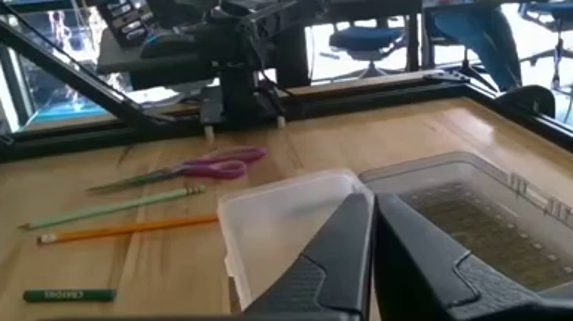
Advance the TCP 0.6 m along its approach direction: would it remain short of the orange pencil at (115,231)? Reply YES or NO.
NO.
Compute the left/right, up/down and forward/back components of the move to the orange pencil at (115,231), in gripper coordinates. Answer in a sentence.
The fingertips will meet the orange pencil at (115,231) after a gripper-frame move of 0.214 m left, 0.203 m down and 0.308 m forward.
